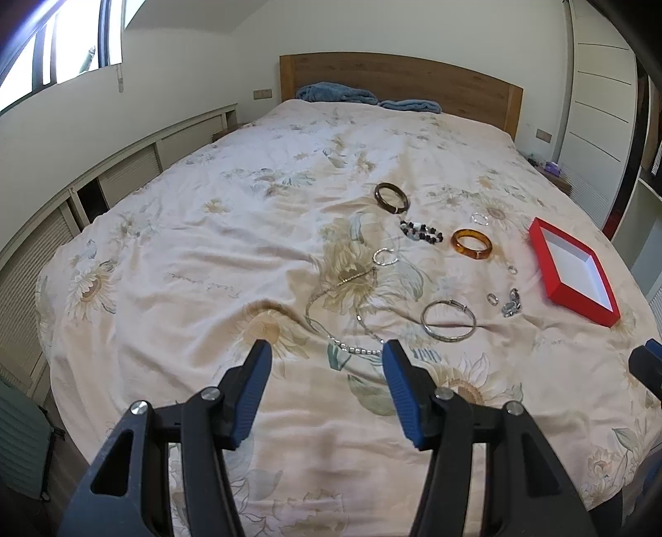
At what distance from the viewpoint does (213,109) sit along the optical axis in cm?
149.1

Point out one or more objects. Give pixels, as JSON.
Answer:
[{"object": "empty red box", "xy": [573, 270]}, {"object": "dark bangle", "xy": [391, 198]}, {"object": "amber bangle", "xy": [471, 243]}, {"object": "silver bangle", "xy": [448, 319]}, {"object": "bead bracelet", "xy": [421, 231]}, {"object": "pearl necklace", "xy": [351, 326]}]

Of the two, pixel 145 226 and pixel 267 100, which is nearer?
pixel 145 226

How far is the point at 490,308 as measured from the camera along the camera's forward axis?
298 millimetres

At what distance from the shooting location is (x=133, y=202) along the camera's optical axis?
1.803ft

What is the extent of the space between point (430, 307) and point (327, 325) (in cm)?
13.0

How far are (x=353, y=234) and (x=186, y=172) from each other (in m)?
0.635

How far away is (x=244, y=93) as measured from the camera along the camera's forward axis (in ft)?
5.496

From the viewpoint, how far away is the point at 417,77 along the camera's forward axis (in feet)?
4.268

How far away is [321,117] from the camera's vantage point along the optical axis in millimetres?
1173

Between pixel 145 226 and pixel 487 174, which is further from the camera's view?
pixel 487 174

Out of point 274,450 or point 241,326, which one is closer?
point 274,450

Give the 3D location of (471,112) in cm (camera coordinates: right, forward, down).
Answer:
(106.1, 135.5, -121.8)

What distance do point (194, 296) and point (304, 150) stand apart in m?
0.615

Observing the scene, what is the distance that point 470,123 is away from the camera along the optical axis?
116.3 cm

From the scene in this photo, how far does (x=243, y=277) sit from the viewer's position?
1.050 ft

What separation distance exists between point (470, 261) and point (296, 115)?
1318mm

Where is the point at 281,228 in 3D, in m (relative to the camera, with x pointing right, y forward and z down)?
(-0.072, 0.382, -0.076)
